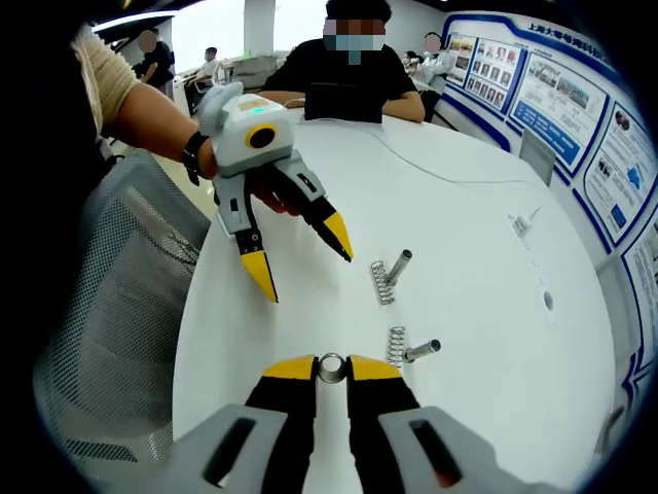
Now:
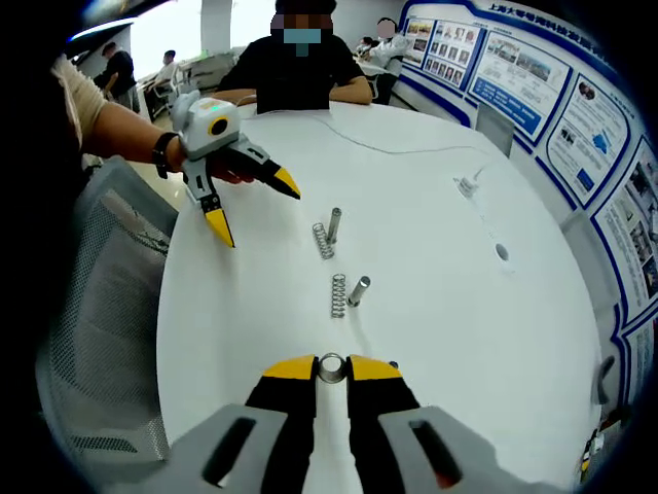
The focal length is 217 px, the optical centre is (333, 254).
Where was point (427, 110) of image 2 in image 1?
[467, 131]
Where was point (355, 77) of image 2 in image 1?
[407, 92]
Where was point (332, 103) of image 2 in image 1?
[385, 117]
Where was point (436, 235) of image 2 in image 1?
[493, 281]
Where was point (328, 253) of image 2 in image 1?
[387, 297]
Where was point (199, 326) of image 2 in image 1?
[228, 367]
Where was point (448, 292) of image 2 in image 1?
[499, 347]
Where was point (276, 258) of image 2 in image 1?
[326, 298]
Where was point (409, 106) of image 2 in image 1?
[451, 126]
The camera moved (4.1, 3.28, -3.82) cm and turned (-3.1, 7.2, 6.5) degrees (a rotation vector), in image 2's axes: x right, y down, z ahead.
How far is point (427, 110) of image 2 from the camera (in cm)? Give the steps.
In image 1: (467, 131)
Lens distortion: too large to triangulate
Depth by eye ≈ 255.4 cm
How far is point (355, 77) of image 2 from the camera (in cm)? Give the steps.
In image 1: (407, 92)
Lens distortion: too large to triangulate
Depth by eye ≈ 59.7 cm
